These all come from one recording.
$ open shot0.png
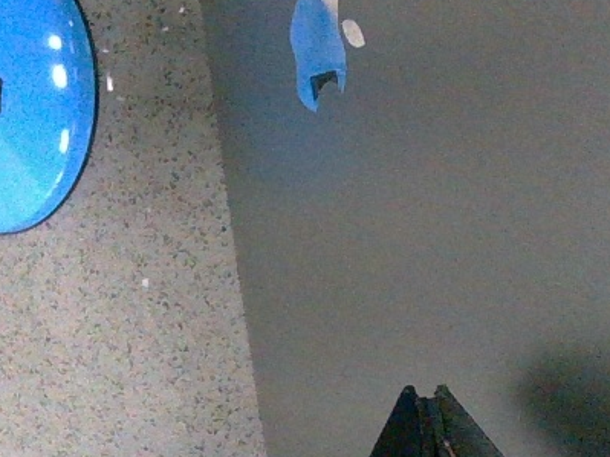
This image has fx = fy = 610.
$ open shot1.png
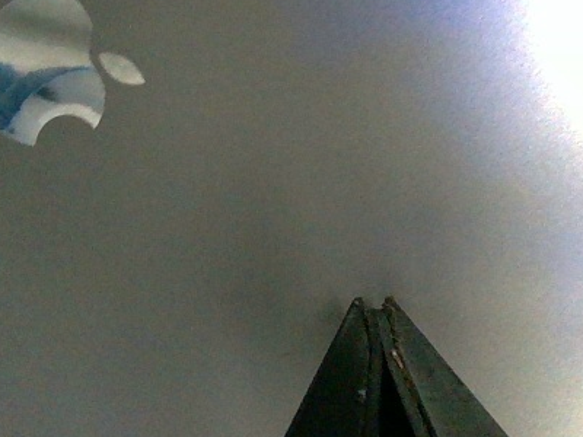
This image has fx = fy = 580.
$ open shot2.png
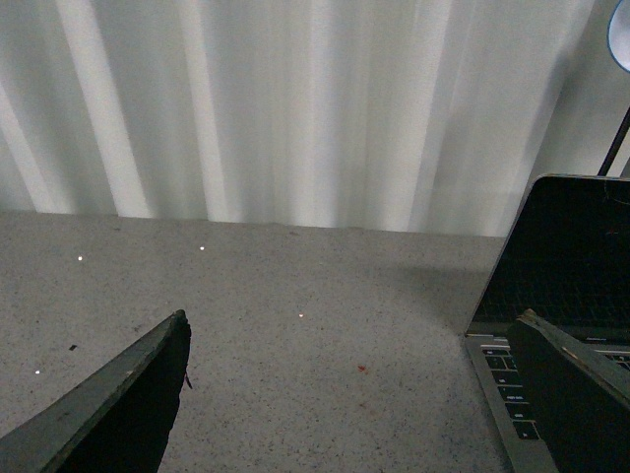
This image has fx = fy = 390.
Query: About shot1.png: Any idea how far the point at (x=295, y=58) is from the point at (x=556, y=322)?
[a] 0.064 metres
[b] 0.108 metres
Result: a
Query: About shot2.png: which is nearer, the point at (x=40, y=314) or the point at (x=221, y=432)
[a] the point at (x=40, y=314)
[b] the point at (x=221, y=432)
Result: b
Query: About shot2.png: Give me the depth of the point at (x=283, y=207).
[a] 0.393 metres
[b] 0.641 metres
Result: b
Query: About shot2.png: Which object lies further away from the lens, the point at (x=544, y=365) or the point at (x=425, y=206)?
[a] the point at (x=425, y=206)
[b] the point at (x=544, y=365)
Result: a
